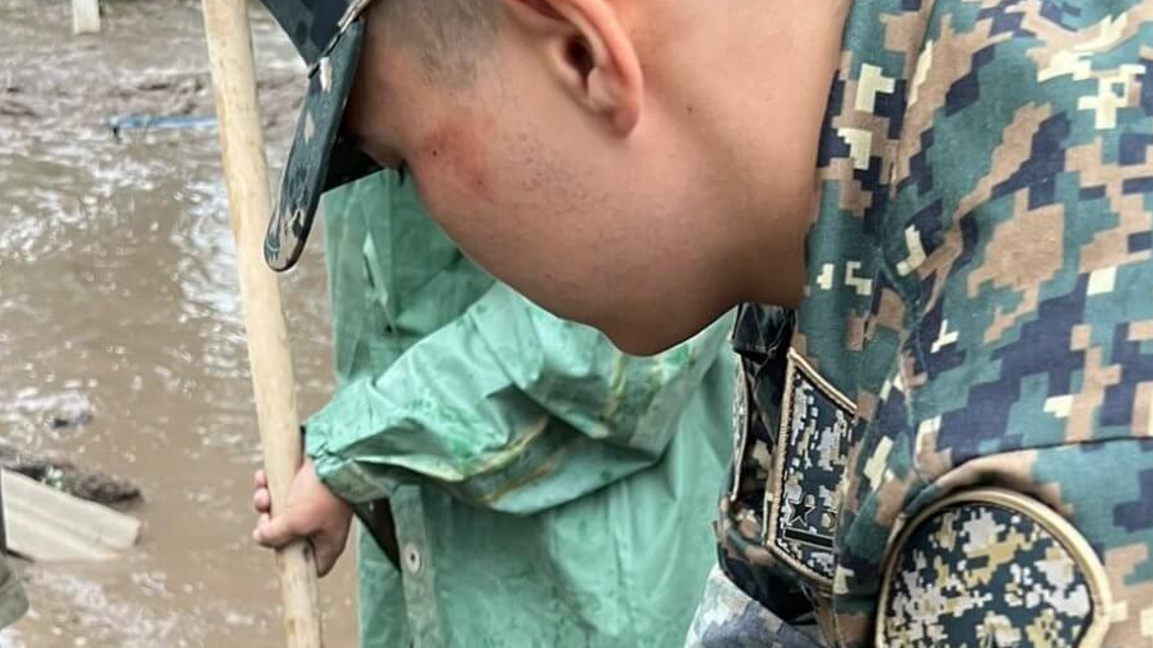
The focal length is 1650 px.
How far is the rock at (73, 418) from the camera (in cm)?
557.0
